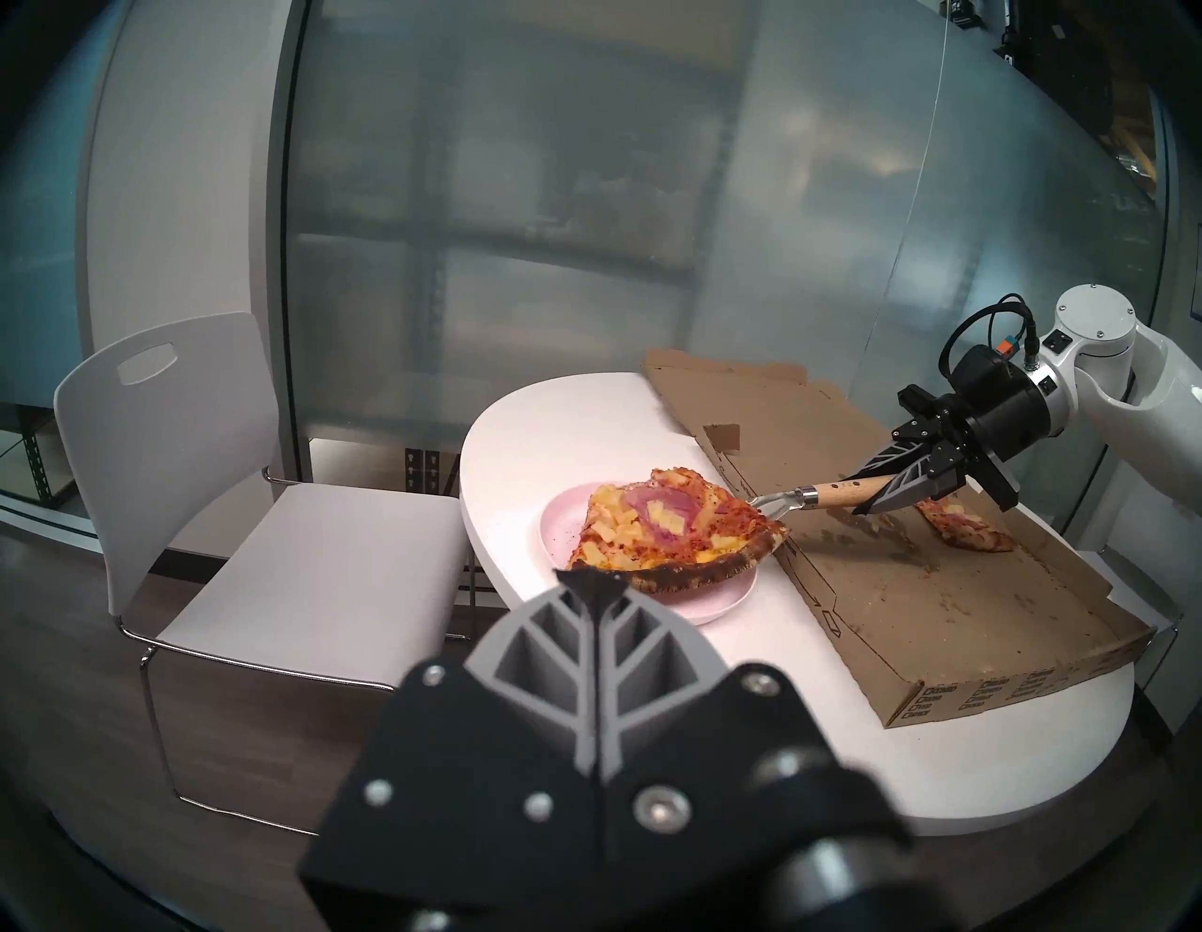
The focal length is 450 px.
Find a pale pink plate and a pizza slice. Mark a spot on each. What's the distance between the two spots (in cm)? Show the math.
Pale pink plate: at (707, 603), depth ≈ 34.7 cm
Pizza slice: at (674, 532), depth ≈ 35.5 cm
Offset in the image plane ≈ 5.9 cm
Depth offset = 35.5 - 34.7 = 0.8 cm
Total distance = sqrt(offset in the image plane^2 + depth offset^2) = sqrt(5.9^2 + 0.8^2) = 6.0 cm
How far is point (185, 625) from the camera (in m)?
0.542
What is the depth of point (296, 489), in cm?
86.7
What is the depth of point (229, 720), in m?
0.832
